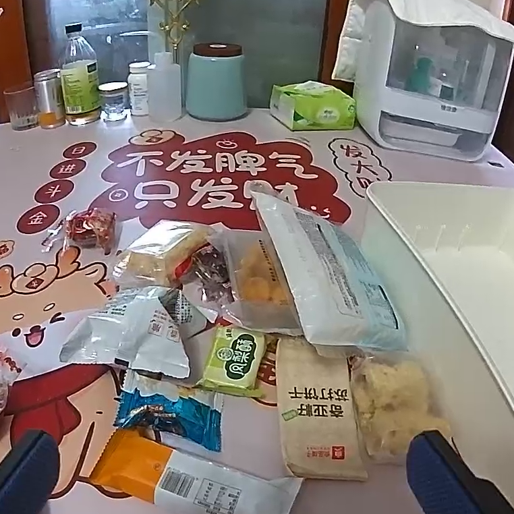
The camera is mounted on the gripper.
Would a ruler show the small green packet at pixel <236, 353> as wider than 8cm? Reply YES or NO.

NO

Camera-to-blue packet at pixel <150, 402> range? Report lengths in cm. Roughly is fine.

26cm

